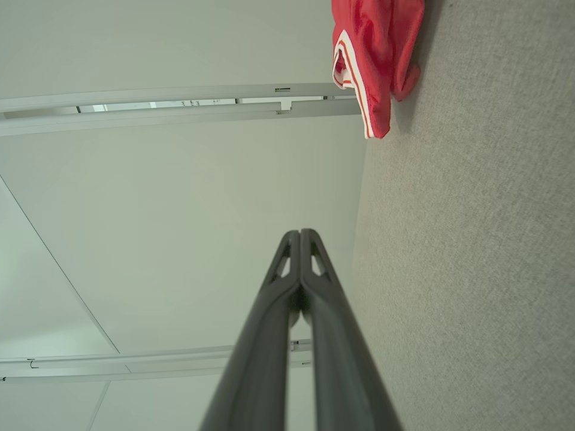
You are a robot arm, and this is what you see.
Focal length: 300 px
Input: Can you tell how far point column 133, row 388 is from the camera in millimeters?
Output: Approximately 1213 millimeters
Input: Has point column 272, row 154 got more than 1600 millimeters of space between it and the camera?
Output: No
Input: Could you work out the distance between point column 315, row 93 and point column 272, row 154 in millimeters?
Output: Approximately 183 millimeters
